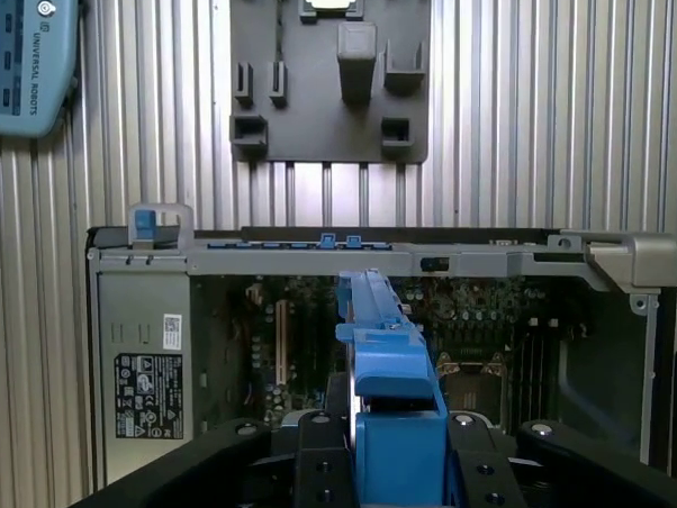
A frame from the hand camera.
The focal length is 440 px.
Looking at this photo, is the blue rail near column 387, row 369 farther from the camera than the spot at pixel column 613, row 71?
nope
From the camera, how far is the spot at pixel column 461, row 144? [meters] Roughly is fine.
0.47
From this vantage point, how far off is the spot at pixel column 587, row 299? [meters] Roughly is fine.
0.39
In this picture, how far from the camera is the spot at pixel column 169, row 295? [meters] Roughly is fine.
0.31
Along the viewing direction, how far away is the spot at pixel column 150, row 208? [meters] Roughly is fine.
0.34
